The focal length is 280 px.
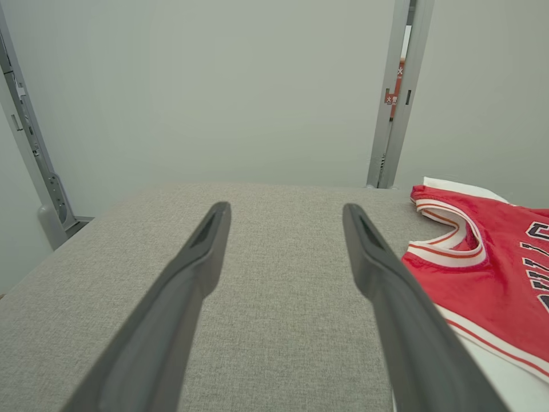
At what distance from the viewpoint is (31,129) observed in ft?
2.60

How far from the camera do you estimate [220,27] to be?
63.2 centimetres

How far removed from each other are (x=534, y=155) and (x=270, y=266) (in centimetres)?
83.1

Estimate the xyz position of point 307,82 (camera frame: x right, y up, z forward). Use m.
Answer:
(0.083, 0.304, 0.675)

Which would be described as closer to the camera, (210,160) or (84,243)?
(84,243)

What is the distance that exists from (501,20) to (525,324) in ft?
2.22

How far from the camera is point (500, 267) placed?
0.28 meters

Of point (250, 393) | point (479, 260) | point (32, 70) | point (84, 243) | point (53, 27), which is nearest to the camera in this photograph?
point (250, 393)

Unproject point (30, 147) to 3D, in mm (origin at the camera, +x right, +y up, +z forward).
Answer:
(-563, 134, 624)

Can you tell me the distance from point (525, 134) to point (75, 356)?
98.0 centimetres

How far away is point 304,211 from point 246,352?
219mm

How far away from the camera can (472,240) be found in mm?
316

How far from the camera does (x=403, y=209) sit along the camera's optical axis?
409 millimetres

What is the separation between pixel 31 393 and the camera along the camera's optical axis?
19.8 cm

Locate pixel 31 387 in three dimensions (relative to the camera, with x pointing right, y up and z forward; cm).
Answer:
(-18.2, -13.6, 20.2)

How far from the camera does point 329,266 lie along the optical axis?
11.78 inches

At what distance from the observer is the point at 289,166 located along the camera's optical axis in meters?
0.79

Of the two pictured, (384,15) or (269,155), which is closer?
(384,15)

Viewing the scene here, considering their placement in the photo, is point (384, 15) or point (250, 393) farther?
point (384, 15)

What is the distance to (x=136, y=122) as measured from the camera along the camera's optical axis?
763 millimetres

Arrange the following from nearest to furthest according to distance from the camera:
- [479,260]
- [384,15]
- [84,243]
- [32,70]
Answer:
[479,260] → [84,243] → [384,15] → [32,70]

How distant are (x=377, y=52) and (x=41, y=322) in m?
0.75

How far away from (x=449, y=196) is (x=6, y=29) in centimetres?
106.4
